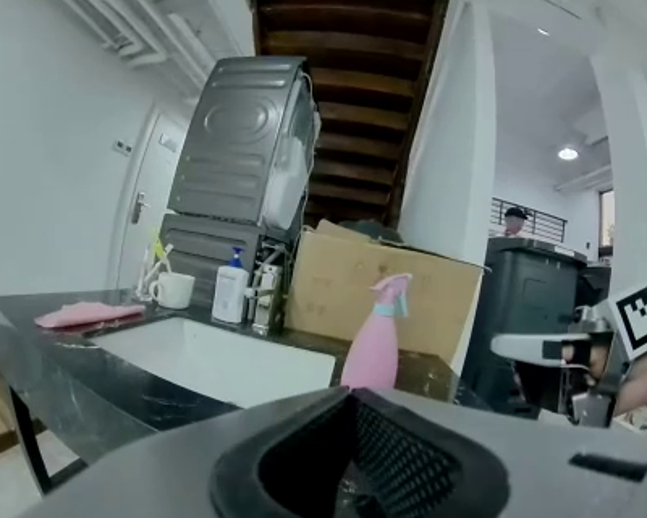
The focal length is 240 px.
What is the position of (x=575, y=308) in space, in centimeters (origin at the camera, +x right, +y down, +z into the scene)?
(124.1, 23.2, 83.5)

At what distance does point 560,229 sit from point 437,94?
4597mm

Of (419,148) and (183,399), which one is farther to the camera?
(419,148)

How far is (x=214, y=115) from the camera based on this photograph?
3.377ft

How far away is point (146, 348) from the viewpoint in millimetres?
479

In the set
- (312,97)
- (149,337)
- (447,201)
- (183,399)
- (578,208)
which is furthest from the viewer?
(578,208)

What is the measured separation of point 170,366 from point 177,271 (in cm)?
58.2

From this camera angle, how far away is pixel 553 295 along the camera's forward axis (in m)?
0.843

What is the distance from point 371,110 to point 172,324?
6.676ft

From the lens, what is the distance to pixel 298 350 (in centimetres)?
56.9

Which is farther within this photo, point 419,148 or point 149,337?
point 419,148

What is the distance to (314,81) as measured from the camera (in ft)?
5.475

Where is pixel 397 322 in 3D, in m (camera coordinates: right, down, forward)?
(0.202, 0.178, 0.641)

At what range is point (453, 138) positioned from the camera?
113.4 cm

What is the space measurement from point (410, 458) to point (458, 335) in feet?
2.298

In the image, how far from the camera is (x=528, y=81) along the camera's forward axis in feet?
7.224

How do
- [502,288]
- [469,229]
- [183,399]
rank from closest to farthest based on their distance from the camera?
1. [183,399]
2. [469,229]
3. [502,288]

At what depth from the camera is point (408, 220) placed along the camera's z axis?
82.51 inches

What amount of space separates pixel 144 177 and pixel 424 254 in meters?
2.834

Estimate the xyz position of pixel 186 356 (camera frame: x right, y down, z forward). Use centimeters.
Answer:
(-37.5, 25.8, 59.9)

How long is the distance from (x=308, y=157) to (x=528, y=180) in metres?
4.599

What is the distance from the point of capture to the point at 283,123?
1015 millimetres

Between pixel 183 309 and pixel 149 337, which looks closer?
pixel 149 337
